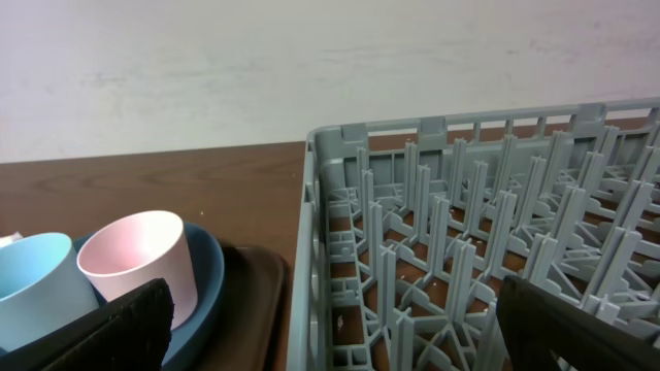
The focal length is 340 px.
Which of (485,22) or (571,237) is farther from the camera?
(485,22)

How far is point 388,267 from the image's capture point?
0.738ft

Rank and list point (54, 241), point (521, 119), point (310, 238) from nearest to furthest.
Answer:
point (310, 238) → point (54, 241) → point (521, 119)

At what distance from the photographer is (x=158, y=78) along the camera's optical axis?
56.6 cm

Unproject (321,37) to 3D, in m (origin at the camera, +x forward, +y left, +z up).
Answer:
(0.529, 0.009, 0.232)

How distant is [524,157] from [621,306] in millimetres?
201

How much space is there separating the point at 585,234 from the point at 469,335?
190 mm

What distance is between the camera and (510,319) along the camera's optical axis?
0.089 metres

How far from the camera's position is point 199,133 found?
2.006ft

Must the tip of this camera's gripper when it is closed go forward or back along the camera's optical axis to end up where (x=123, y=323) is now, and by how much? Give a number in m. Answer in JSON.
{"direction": "back", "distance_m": 0.021}

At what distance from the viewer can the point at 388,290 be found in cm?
23.2

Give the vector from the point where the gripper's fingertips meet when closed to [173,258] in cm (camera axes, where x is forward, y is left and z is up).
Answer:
(15.6, 11.5, -2.1)

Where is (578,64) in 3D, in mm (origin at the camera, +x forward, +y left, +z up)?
(542, -410, 196)

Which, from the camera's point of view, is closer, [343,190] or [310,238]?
[310,238]

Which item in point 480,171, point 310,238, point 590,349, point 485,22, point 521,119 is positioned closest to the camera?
point 590,349

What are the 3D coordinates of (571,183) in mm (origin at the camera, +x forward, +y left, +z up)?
(389, -287, 0)

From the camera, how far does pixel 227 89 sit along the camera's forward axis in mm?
572

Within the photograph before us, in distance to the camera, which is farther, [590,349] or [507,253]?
[507,253]

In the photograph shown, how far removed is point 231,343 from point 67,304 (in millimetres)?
124

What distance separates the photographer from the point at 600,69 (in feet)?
1.792

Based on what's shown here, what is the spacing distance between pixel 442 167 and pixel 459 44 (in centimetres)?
24.3

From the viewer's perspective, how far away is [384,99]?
57.2cm

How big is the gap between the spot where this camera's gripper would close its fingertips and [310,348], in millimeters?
86

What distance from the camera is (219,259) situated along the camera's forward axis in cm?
29.2

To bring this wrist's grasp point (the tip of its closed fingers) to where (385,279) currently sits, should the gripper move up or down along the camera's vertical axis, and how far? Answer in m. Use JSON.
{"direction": "down", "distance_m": 0.031}

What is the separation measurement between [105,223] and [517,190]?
52.6cm

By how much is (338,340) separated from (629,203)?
10.89 inches
